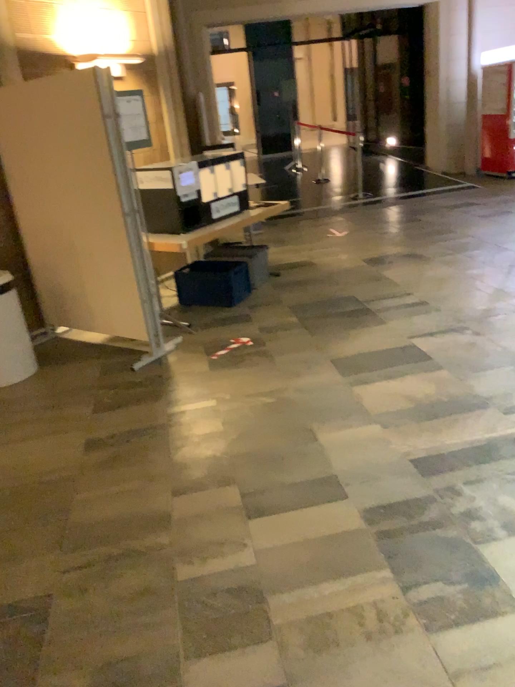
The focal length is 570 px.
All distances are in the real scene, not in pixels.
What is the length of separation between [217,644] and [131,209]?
283cm

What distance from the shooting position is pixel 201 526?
2367 millimetres

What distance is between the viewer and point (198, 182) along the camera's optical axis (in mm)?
4754

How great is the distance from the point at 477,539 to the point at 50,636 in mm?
1554

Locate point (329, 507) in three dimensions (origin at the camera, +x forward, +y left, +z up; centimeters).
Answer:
(239, -31, -72)

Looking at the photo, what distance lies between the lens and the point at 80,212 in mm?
4027

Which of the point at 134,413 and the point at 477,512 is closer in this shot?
the point at 477,512

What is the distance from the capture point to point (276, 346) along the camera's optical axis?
13.4 feet

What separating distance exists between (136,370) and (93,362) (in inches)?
17.4

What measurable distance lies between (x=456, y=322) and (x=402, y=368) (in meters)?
0.84

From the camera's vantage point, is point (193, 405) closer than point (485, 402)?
No

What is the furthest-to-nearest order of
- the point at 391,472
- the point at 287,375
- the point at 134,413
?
1. the point at 287,375
2. the point at 134,413
3. the point at 391,472

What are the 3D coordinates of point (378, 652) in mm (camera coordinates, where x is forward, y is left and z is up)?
(1729, -370, -958)

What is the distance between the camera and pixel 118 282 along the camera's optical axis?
4082 mm

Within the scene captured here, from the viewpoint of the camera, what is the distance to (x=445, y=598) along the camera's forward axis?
188cm

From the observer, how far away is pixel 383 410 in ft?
10.0

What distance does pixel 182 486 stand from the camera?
2646 mm

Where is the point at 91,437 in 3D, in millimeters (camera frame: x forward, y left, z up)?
(3170, 918, -564)

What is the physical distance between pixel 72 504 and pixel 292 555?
1.08 metres

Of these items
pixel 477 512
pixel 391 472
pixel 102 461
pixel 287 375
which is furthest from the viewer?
pixel 287 375

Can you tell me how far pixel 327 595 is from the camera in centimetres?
196

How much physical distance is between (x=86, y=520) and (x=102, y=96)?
253 centimetres

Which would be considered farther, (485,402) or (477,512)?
(485,402)
